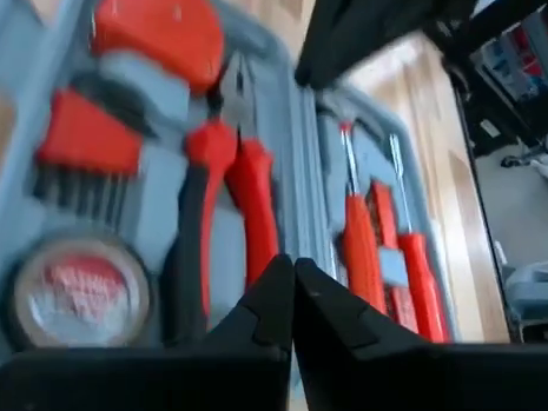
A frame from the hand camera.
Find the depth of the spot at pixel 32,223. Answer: 125 millimetres
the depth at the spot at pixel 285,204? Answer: 197 millimetres
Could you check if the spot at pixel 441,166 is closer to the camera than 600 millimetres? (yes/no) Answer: yes
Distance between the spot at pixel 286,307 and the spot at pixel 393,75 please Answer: 404 millimetres
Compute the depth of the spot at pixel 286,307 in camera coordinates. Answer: 72 millimetres
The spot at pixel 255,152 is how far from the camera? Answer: 192 millimetres
